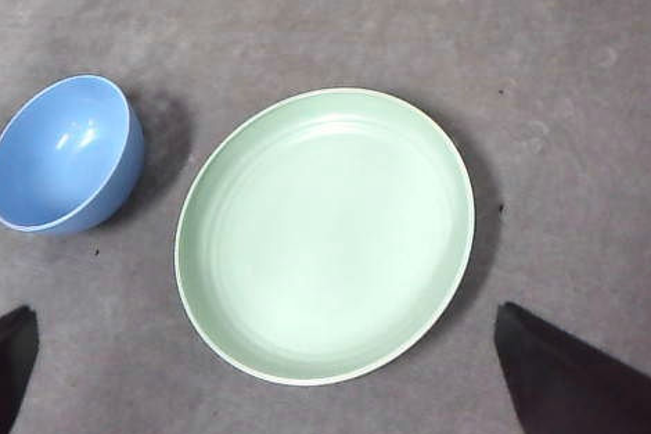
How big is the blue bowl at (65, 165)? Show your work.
True size ≈ 13.0 cm
Opposite edges: (3, 224), (127, 100)
Apparent size = √((127 − 3)² + (224 − 100)²) = 175 px
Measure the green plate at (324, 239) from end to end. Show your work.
True size ≈ 19.7 cm
Opposite edges: (212, 348), (435, 125)
Apparent size = √((435 − 212)² + (348 − 125)²) = 315 px
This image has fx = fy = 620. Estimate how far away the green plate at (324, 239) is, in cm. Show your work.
Depth = focal length × true size / apparent size = 620 × 19.7 / 315 = 38.8 cm
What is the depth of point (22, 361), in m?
0.117
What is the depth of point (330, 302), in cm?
38.7
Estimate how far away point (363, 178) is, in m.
0.415
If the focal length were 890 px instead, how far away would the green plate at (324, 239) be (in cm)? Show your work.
Depth = focal length × true size / apparent size = 890 × 19.7 / 315 = 55.7 cm
